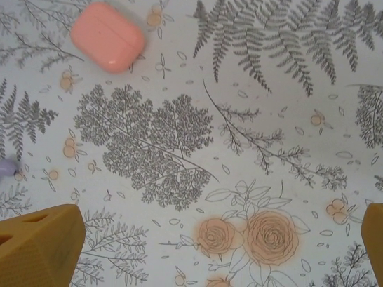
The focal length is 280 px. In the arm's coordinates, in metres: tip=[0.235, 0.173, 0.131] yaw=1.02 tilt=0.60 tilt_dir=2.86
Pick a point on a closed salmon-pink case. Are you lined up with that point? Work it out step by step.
Closed salmon-pink case: at (107, 36)
Going straight down, the gripper lands at: (250, 181)
Offset right in the image ≈ -0.109 m
Offset up in the image ≈ 0.112 m
Image right, in the arm's axes = (cos(yaw), sin(yaw)) = (cos(1.02), sin(1.02)) = (0.523, 0.852)
Image up, in the arm's axes = (-sin(yaw), cos(yaw)) = (-0.852, 0.523)
Move = offset right · image right + offset up · image up = -0.109 · (0.523, 0.852) + 0.112 · (-0.852, 0.523) = (-0.152, -0.034) m
Goal = tip + move = (0.235, 0.173) + (-0.152, -0.034) = (0.083, 0.139) m
Length of the move = √((-0.152)² + (-0.034)²) = 0.156 m
Lined up (within 0.02 m)? 0.156 ≥ 0.02, so no
